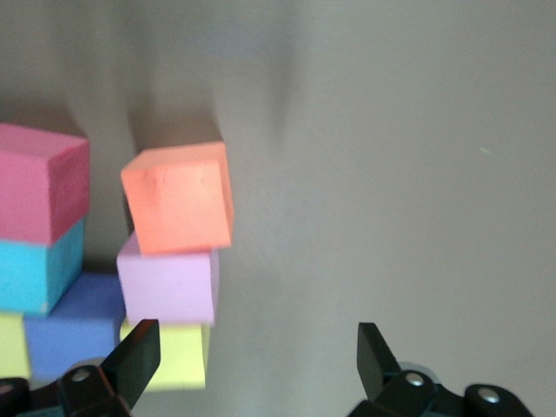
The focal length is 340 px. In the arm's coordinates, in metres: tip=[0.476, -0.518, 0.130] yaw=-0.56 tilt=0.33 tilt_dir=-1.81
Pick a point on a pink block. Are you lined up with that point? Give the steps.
Pink block: pixel (43, 164)
Going straight down, the gripper lands at: (250, 223)
Gap right in the picture ≈ -0.122 m
Gap up in the picture ≈ 0.072 m
Picture right, in the arm's axes = (cos(yaw), sin(yaw)) = (cos(-0.56), sin(-0.56)) = (0.847, -0.531)
Picture up, in the arm's axes = (-sin(yaw), cos(yaw)) = (0.531, 0.847)
Move = gap right × picture right + gap up × picture up = -0.122 × (0.847, -0.531) + 0.072 × (0.531, 0.847) = (-0.065, 0.126) m
Goal = tip + move = (0.476, -0.518) + (-0.065, 0.126) = (0.411, -0.392) m
Distance to move = √((-0.065)² + 0.126²) = 0.142 m
Lined up (within 0.02 m)? 0.142 ≥ 0.02, so no
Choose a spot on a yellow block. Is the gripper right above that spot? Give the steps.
Yellow block: pixel (14, 325)
Going straight down, the gripper lands at: (250, 223)
Gap right in the picture ≈ -0.172 m
Gap up in the picture ≈ -0.042 m
Picture right, in the arm's axes = (cos(yaw), sin(yaw)) = (cos(-0.56), sin(-0.56)) = (0.847, -0.531)
Picture up, in the arm's axes = (-sin(yaw), cos(yaw)) = (0.531, 0.847)
Move = gap right × picture right + gap up × picture up = -0.172 × (0.847, -0.531) + (-0.042) × (0.531, 0.847) = (-0.168, 0.056) m
Goal = tip + move = (0.476, -0.518) + (-0.168, 0.056) = (0.308, -0.462) m
Distance to move = √((-0.168)² + 0.056²) = 0.177 m
Lined up (within 0.02 m)? 0.177 ≥ 0.02, so no
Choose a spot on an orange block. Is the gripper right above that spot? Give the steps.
Orange block: pixel (176, 186)
Going straight down, the gripper lands at: (250, 223)
Gap right in the picture ≈ -0.044 m
Gap up in the picture ≈ 0.056 m
Picture right, in the arm's axes = (cos(yaw), sin(yaw)) = (cos(-0.56), sin(-0.56)) = (0.847, -0.531)
Picture up, in the arm's axes = (-sin(yaw), cos(yaw)) = (0.531, 0.847)
Move = gap right × picture right + gap up × picture up = -0.044 × (0.847, -0.531) + 0.056 × (0.531, 0.847) = (-0.008, 0.071) m
Goal = tip + move = (0.476, -0.518) + (-0.008, 0.071) = (0.468, -0.447) m
Distance to move = √((-0.008)² + 0.071²) = 0.071 m
Lined up (within 0.02 m)? 0.071 ≥ 0.02, so no
